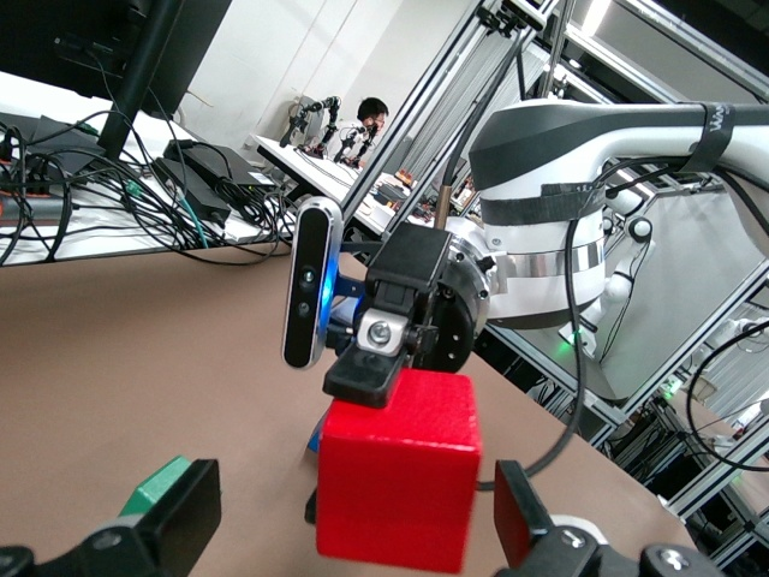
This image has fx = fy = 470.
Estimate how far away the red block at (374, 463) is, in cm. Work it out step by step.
Physical span ≈ 6.6 cm
Edges: (319, 457), (475, 476)
Span in pixels = sqrt((475 - 319)^2 + (476 - 457)^2) = 157 px
Depth = focal length * physical span / span in pixels = 470 * 6.6 / 157 = 19.8 cm
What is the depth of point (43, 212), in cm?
62.7
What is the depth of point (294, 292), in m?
0.288
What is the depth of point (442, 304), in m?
0.335
